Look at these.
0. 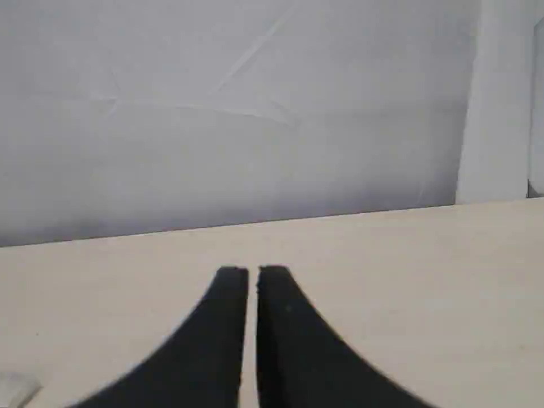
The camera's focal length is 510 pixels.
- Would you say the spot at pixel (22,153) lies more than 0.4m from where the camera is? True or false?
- true
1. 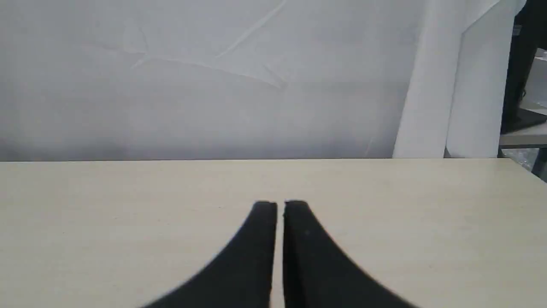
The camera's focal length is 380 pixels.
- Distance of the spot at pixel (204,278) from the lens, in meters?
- 0.072m
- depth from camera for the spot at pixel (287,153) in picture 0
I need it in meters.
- 0.701m
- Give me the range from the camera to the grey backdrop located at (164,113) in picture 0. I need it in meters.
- 0.673m
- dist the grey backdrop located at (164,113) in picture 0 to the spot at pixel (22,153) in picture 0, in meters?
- 0.208m
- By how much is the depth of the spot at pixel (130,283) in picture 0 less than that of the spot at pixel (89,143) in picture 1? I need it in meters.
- 0.137m
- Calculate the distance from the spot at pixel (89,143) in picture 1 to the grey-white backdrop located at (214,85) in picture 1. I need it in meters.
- 0.256m
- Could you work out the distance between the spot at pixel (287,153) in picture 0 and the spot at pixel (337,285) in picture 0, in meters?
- 0.230m
